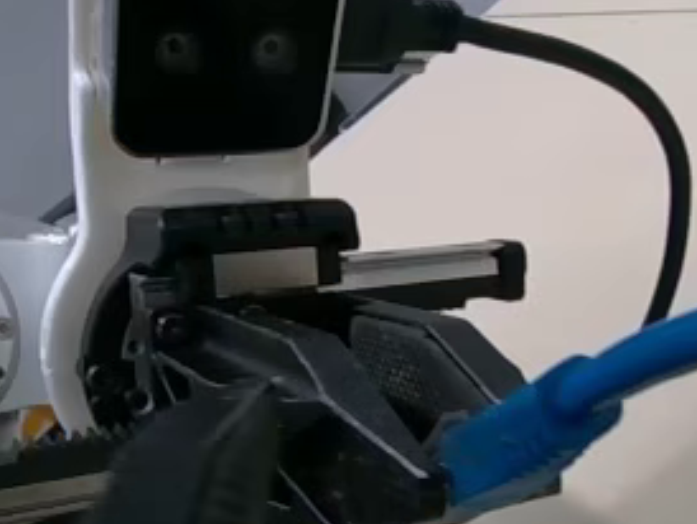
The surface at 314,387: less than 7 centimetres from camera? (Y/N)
N

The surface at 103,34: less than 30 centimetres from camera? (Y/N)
Y

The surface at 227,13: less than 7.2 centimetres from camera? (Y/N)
N

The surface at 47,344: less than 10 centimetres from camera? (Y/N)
N

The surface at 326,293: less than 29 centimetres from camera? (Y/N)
Y

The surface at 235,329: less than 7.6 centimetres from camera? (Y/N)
N

